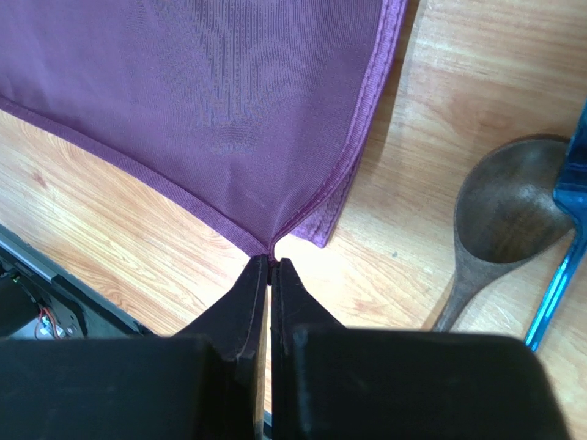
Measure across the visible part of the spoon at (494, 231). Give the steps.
True span ≈ 3.2 cm
Edge pixels: (460, 189), (522, 264)
Span in the image = √((522 - 460)² + (264 - 189)²) = 97 px
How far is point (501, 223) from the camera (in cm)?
11.9
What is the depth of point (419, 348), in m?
0.03
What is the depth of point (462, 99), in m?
0.12
